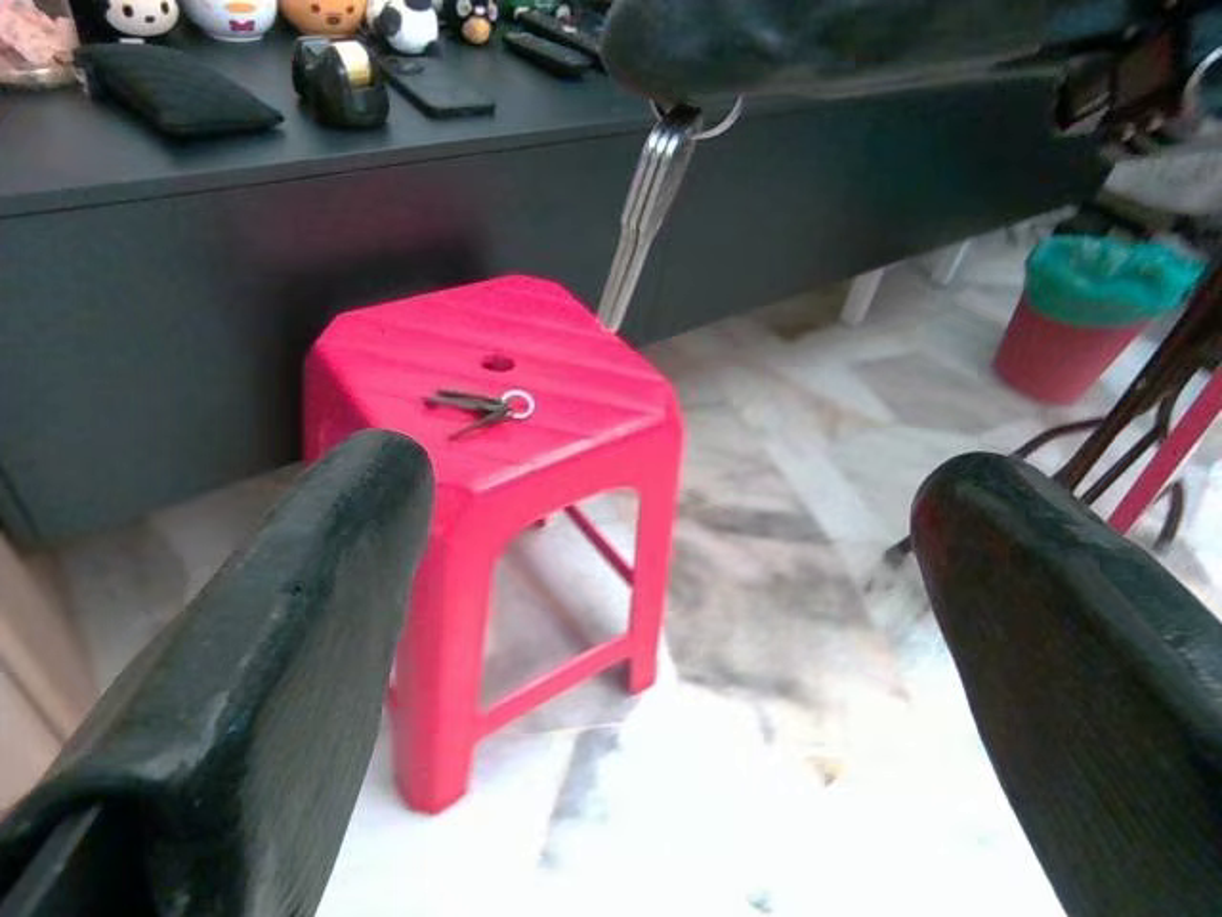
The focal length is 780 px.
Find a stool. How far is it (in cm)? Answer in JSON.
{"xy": [604, 428], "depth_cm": 64.8}
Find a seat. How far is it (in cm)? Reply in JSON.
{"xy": [1089, 658], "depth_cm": 6.7}
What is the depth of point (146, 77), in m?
0.652
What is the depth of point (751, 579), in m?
1.121
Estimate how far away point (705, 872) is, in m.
0.821
